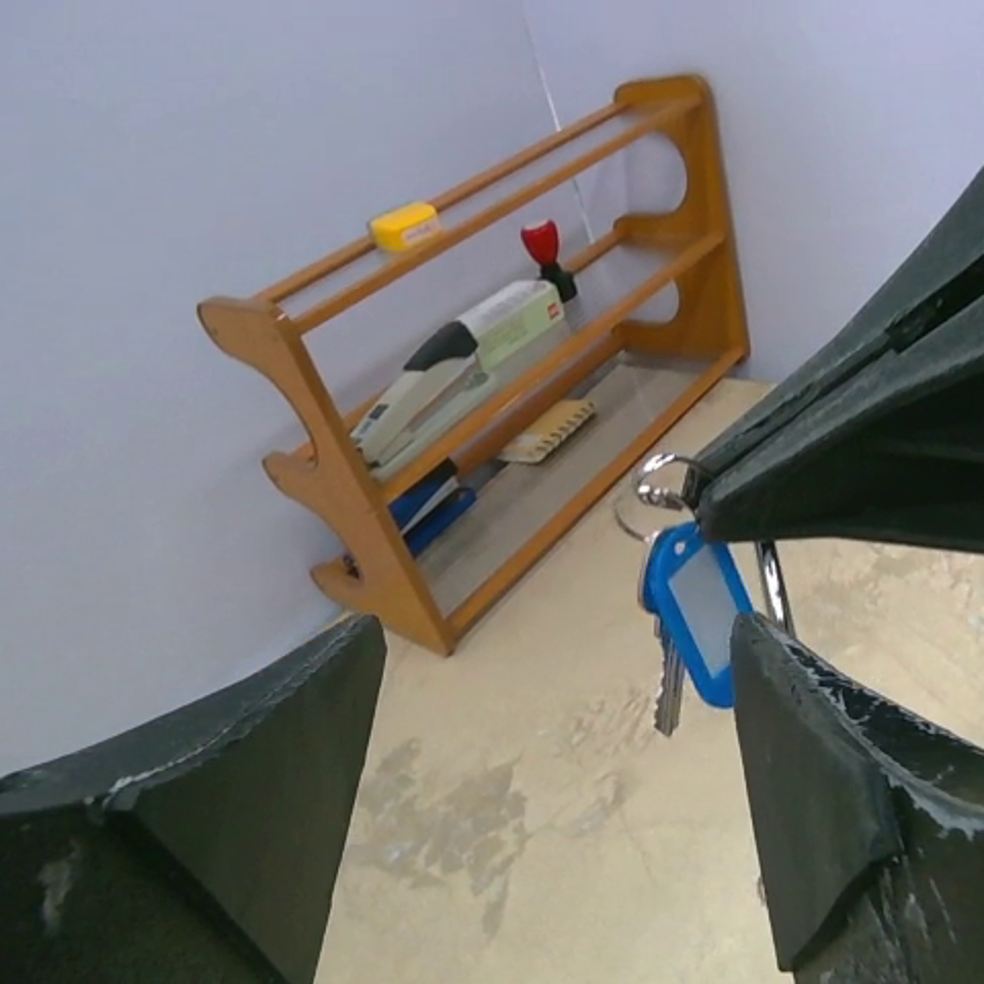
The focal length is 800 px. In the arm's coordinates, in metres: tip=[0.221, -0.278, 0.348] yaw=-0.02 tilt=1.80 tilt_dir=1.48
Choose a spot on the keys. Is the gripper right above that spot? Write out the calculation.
Keys: at (695, 616)
Spot straight below the gripper: below the picture
Error right in the picture ≈ 0.025 m
Error up in the picture ≈ 0.015 m
Picture right, in the arm's axes = (cos(yaw), sin(yaw)) = (cos(-0.02), sin(-0.02)) = (1.000, -0.020)
Picture up, in the arm's axes = (-sin(yaw), cos(yaw)) = (0.020, 1.000)
Move = error right · picture right + error up · picture up = 0.025 · (1.000, -0.020) + 0.015 · (0.020, 1.000) = (0.025, 0.014) m
New position = tip + move = (0.221, -0.278) + (0.025, 0.014) = (0.246, -0.264) m
Distance to move = √(0.025² + 0.014²) = 0.029 m
Lined up (within 0.02 m)? 0.029 ≥ 0.02, so no
